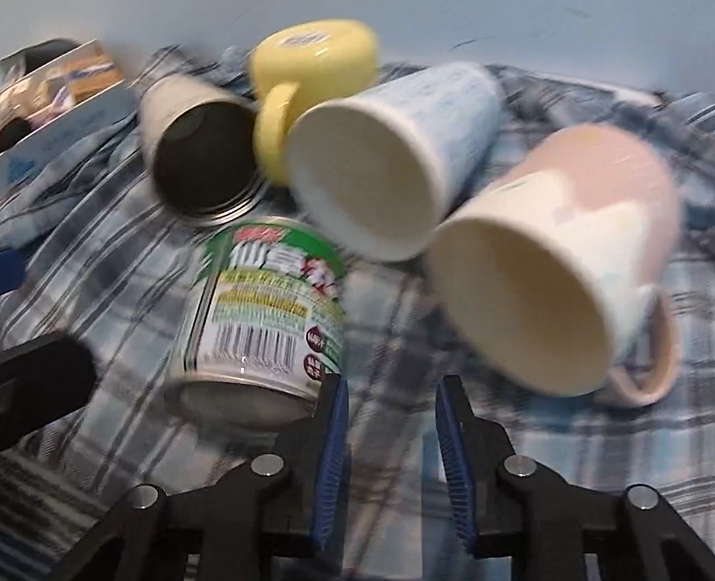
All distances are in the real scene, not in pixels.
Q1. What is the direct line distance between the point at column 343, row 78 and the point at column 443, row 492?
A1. ~22.4 centimeters

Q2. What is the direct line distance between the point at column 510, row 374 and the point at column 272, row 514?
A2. ~12.7 centimeters

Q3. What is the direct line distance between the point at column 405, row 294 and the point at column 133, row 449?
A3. ~15.9 centimeters

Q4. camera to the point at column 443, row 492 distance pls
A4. ~14.5 centimeters

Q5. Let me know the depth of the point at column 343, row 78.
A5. ~22.6 centimeters

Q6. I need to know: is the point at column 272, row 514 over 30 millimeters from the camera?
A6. yes

